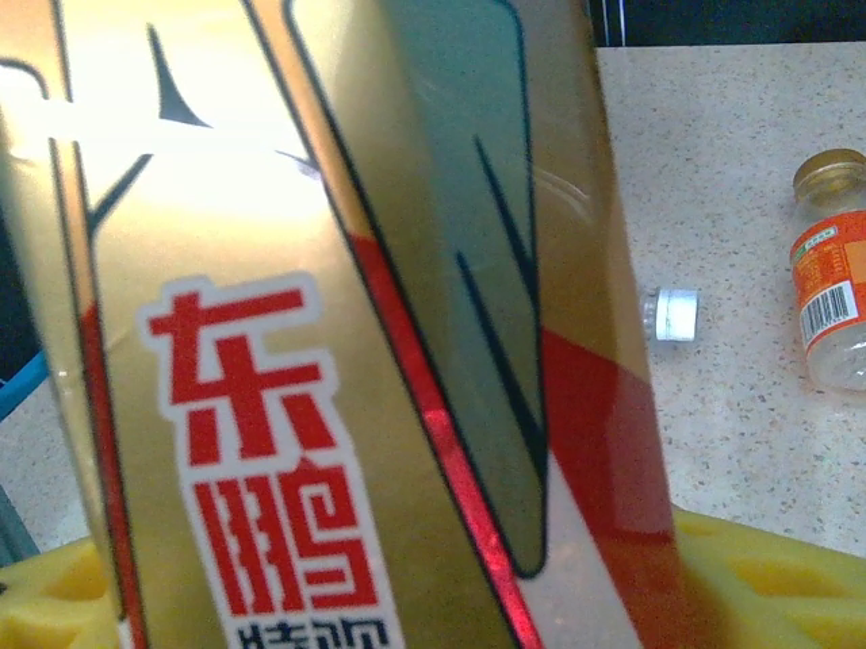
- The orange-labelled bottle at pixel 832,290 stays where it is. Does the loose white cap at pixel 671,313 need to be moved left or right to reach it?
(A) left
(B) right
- (B) right
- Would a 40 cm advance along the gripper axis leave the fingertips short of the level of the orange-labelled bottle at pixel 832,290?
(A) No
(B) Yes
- (A) No
